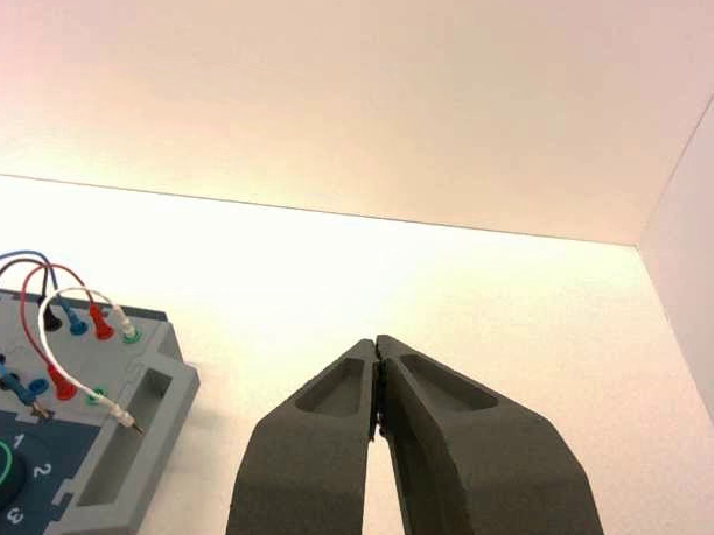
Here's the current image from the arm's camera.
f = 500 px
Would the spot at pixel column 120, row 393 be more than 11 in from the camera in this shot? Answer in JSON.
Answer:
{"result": true}
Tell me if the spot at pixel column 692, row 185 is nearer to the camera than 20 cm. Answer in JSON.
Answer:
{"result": false}
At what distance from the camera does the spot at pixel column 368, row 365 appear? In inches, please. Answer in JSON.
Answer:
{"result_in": 4.4}
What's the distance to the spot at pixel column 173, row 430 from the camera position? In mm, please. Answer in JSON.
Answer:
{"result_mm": 349}
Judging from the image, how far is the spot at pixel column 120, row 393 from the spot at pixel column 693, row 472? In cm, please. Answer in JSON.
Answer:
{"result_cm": 47.8}
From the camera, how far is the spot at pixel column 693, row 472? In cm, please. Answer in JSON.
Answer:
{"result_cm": 43.1}
